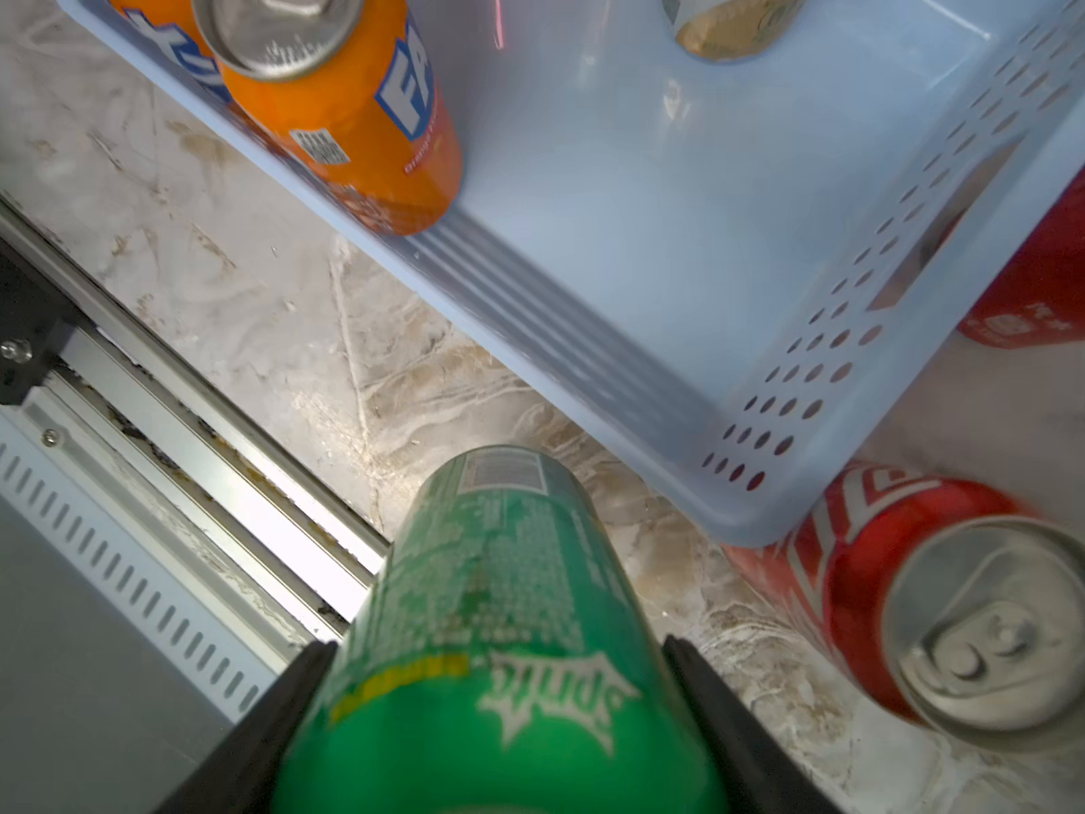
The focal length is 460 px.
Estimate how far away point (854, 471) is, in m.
0.15
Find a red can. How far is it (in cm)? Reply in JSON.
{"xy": [959, 606], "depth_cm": 11.4}
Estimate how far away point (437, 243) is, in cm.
24.4
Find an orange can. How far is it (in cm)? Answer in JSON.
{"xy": [327, 72], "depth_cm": 13.5}
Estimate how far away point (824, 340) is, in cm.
17.9
